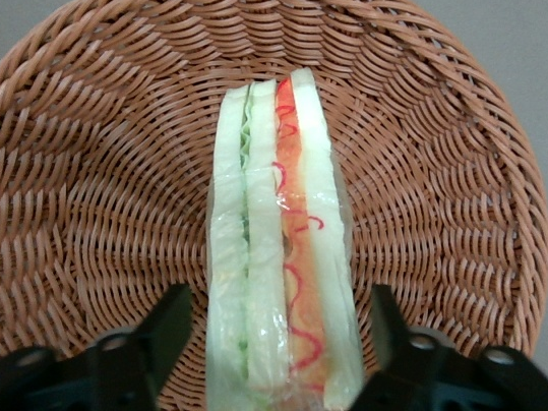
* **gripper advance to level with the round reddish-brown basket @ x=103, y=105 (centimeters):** 5.9
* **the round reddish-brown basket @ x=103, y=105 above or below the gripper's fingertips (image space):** above
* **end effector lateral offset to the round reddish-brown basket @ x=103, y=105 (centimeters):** left by 9.9
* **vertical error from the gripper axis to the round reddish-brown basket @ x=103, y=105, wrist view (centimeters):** up by 7.9
